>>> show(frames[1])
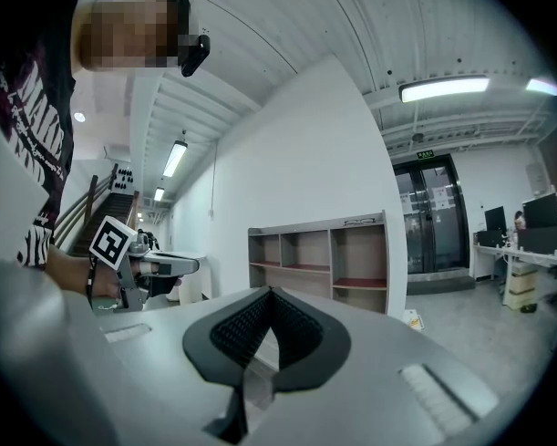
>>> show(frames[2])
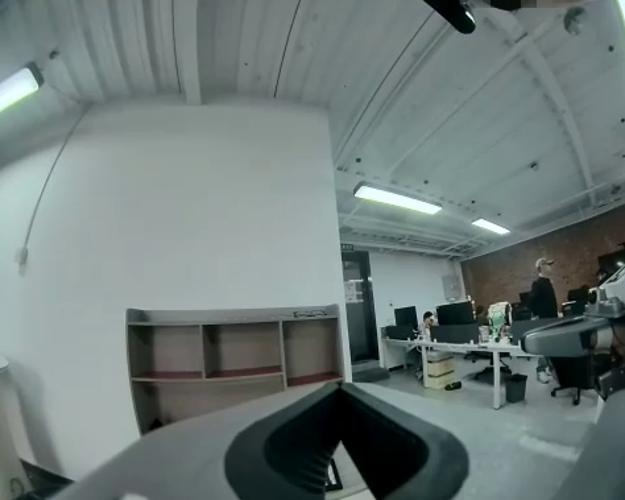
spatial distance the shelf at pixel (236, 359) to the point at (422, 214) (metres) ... 3.32
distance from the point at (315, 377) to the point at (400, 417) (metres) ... 0.85
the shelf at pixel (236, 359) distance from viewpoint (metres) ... 0.75
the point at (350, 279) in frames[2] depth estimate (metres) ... 3.69
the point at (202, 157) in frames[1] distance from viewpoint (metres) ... 2.35
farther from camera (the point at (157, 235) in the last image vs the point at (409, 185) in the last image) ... point at (409, 185) in the last image
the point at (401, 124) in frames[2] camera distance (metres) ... 1.61
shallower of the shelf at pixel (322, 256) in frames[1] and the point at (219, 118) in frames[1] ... shelf at pixel (322, 256) in frames[1]
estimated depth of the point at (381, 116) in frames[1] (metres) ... 1.43
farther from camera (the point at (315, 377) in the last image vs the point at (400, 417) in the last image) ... point at (315, 377) in the last image
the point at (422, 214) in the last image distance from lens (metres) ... 3.03
